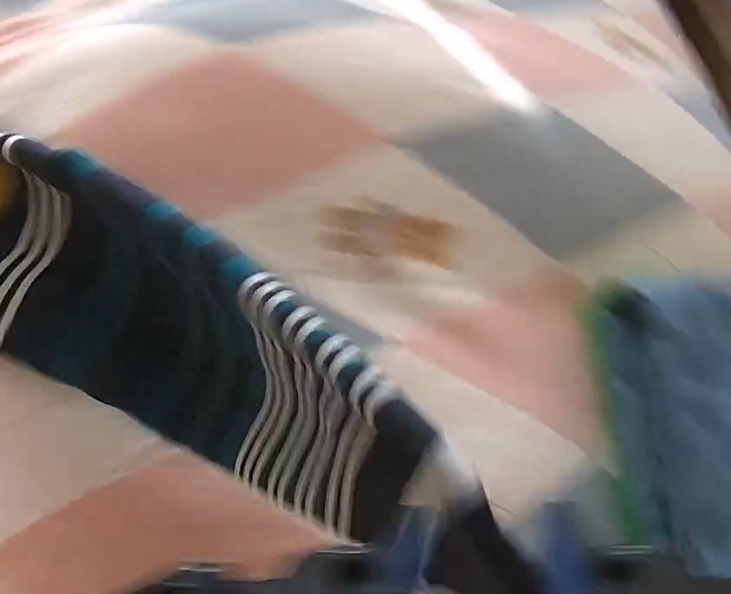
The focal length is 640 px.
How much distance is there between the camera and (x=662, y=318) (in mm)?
347

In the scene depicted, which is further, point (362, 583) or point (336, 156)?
point (336, 156)

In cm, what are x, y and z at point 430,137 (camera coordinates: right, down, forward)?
(4.4, -11.6, 46.0)

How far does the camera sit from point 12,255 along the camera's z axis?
14.21 inches

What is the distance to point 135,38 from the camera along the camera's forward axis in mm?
494

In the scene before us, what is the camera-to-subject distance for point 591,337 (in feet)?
1.411

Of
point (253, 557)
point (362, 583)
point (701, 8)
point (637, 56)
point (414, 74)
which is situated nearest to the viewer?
point (362, 583)

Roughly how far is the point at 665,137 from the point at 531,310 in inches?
10.05

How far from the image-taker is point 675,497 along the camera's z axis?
311mm

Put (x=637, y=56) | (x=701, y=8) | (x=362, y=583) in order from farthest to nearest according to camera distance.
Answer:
1. (x=701, y=8)
2. (x=637, y=56)
3. (x=362, y=583)

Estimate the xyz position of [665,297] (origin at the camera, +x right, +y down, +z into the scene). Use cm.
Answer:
(17.5, -0.3, 35.2)

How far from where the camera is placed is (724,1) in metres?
1.525

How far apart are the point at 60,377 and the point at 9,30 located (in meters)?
0.400

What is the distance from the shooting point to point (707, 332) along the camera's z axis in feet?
1.101

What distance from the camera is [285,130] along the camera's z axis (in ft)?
1.442

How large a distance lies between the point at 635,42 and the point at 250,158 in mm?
455

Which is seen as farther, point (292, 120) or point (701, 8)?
point (701, 8)

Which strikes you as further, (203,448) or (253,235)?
(253,235)

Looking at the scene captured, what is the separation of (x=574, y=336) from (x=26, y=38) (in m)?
0.551

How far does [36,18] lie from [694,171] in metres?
0.645

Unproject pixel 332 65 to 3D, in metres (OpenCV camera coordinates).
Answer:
(-0.030, -0.178, 0.478)

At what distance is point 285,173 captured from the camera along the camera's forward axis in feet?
1.408

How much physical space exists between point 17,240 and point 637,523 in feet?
1.354
